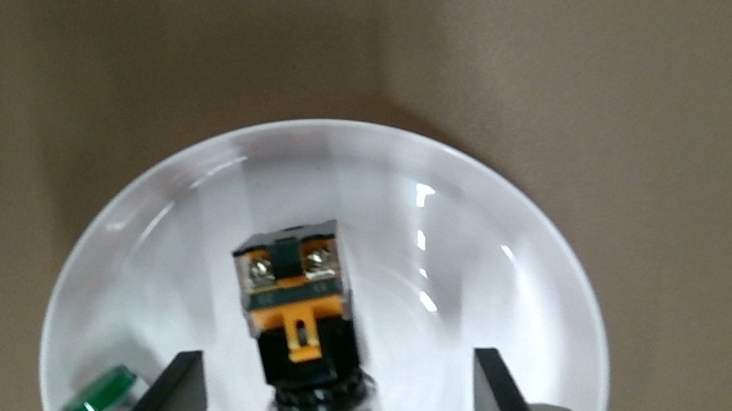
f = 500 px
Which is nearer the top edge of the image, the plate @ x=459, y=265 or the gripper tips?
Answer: The plate @ x=459, y=265 is closer to the top edge than the gripper tips.
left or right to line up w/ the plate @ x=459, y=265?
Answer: Easy: right.
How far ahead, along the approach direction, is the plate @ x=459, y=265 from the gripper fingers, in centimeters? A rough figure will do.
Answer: 1 centimeter in the pointing direction.
